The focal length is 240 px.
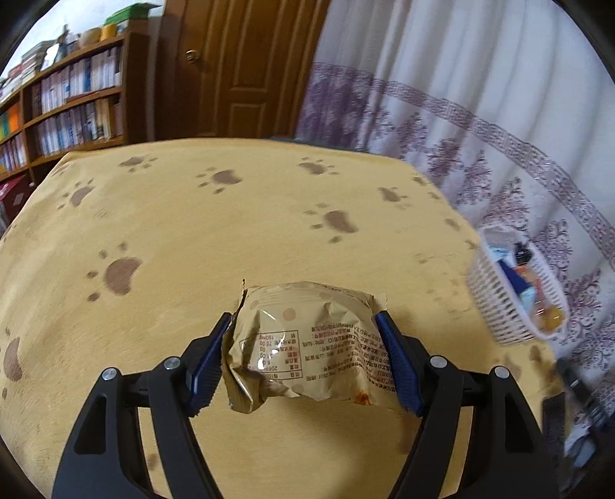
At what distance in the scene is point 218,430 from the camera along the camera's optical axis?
4.48 inches

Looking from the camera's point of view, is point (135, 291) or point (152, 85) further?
point (152, 85)

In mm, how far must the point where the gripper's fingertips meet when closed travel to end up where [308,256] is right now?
111

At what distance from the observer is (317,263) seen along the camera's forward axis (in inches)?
9.18

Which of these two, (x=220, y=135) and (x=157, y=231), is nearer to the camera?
(x=157, y=231)

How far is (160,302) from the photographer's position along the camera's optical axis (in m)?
0.166

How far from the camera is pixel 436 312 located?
8.65 inches

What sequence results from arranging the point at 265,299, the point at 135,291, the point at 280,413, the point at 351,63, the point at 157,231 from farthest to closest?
the point at 351,63, the point at 157,231, the point at 135,291, the point at 280,413, the point at 265,299

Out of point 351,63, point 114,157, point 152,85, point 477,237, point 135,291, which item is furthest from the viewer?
point 152,85

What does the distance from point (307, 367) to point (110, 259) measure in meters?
0.216

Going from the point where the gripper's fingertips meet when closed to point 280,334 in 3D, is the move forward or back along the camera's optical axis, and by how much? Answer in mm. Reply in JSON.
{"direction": "back", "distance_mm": 44}

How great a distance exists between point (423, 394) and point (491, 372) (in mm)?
33

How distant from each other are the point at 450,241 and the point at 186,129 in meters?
1.291

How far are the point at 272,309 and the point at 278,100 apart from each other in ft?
4.150

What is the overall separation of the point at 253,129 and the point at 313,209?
1.078m

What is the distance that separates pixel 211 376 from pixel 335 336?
51 mm

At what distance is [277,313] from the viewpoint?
3.55 inches

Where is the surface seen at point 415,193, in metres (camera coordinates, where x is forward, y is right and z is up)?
(0.405, 0.209, 0.114)

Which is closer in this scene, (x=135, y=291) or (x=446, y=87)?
(x=135, y=291)

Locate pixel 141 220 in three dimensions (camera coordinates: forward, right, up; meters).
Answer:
(0.218, -0.185, 0.037)

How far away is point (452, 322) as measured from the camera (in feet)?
0.703

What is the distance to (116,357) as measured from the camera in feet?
0.401

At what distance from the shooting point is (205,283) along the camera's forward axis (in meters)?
0.190

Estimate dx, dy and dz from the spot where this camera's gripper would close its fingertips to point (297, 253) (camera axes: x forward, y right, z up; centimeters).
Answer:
(10.7, -0.8, 3.5)

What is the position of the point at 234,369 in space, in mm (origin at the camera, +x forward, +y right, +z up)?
(81, -28, -45)

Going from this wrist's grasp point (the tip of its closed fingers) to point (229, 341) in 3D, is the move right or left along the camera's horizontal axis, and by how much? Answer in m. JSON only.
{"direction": "left", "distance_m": 0.032}

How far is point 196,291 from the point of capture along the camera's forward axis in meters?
0.182
